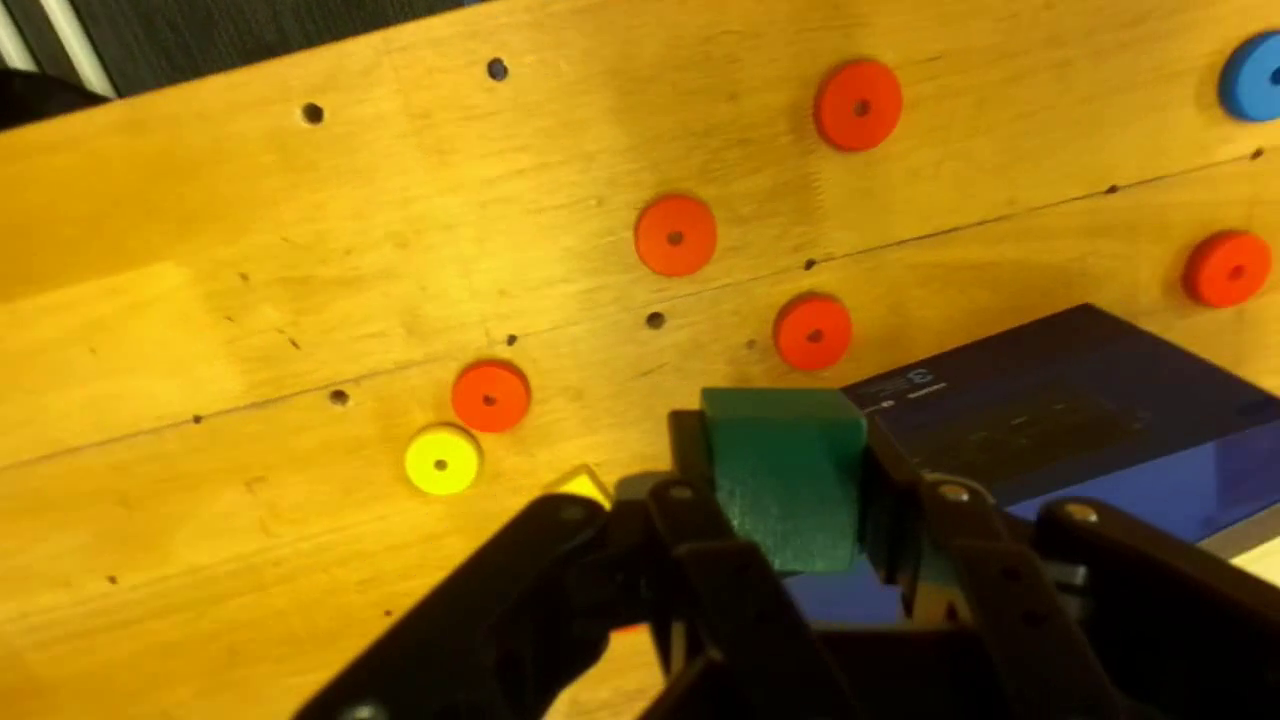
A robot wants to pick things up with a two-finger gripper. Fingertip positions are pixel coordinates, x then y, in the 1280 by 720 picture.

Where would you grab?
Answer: [[669, 299], [680, 161]]

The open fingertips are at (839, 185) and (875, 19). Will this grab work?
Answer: Yes

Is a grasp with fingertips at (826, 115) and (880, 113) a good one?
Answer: No

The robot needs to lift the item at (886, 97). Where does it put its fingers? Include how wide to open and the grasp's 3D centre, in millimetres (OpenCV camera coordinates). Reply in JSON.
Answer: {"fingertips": [[835, 172], [872, 34]], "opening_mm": 57, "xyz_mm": [91, -112, 318]}

